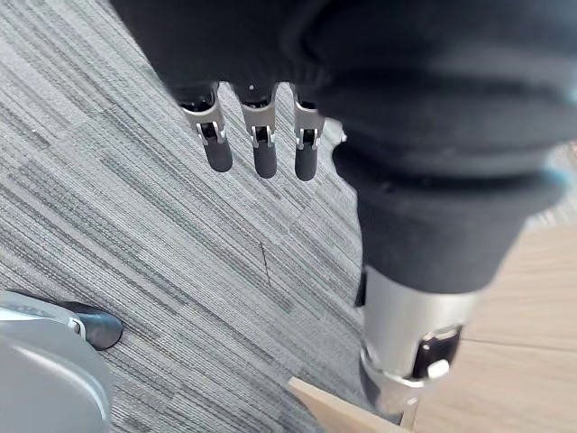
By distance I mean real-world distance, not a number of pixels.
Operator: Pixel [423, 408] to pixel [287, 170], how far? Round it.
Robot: Approximately 75cm.
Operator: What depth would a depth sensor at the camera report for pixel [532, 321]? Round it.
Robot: Approximately 70cm.
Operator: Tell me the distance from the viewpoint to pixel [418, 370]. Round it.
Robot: Approximately 7cm.
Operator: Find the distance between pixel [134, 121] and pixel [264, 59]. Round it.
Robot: Approximately 66cm.
